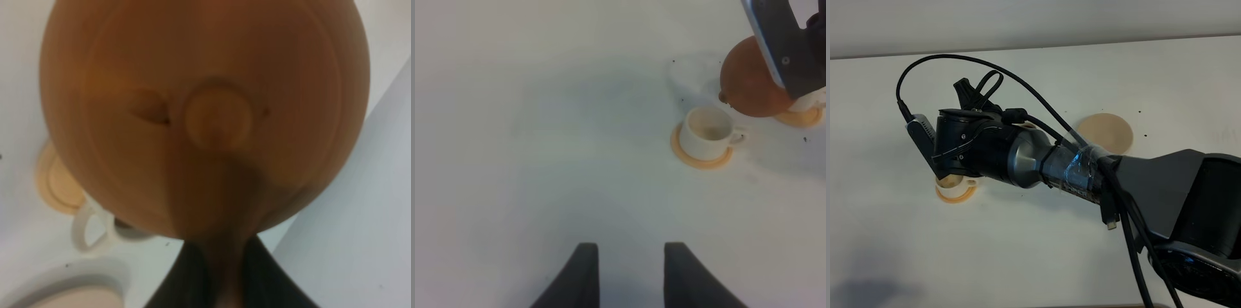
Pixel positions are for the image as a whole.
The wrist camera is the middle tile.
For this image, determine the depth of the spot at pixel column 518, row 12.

That's 24.6 inches.

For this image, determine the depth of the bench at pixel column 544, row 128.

That's 19.1 inches.

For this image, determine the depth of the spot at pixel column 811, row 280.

That's 14.8 inches.

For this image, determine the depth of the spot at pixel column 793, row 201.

That's 17.0 inches.

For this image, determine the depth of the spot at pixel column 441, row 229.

That's 15.7 inches.

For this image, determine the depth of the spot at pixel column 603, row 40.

That's 23.4 inches.

